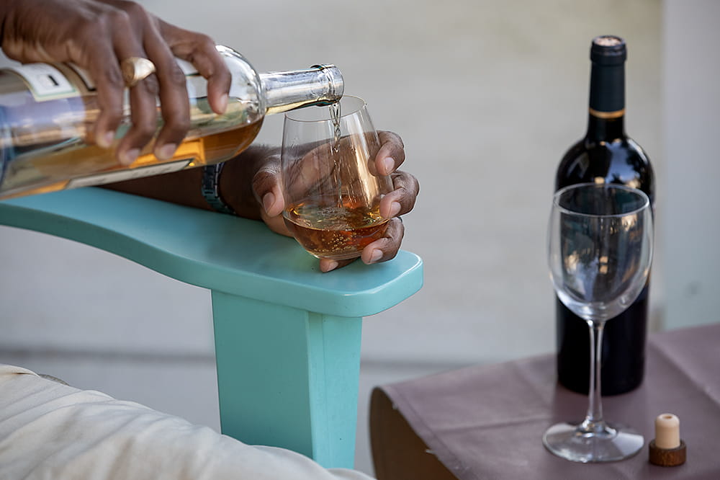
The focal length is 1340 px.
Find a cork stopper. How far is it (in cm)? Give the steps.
Position in the image: (667, 442)
Endpoints: (667, 413), (667, 465)
Span in the image = 465 - 413 = 52 px
Physical span ~ 4.0 cm
Depth = focal length * physical span / span in the image = 1340 * 4.0 / 52 = 103.1 cm
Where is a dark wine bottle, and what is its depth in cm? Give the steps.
Position in the image: (607, 168)
Endpoints: (604, 393), (610, 35)
Span in the image = sqrt((610 - 604)**2 + (393 - 35)**2) = 358 px
Physical span ~ 29.6 cm
Depth = focal length * physical span / span in the image = 1340 * 29.6 / 358 = 110.8 cm
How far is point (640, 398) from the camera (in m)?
1.122
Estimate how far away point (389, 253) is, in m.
0.986
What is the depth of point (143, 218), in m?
1.107
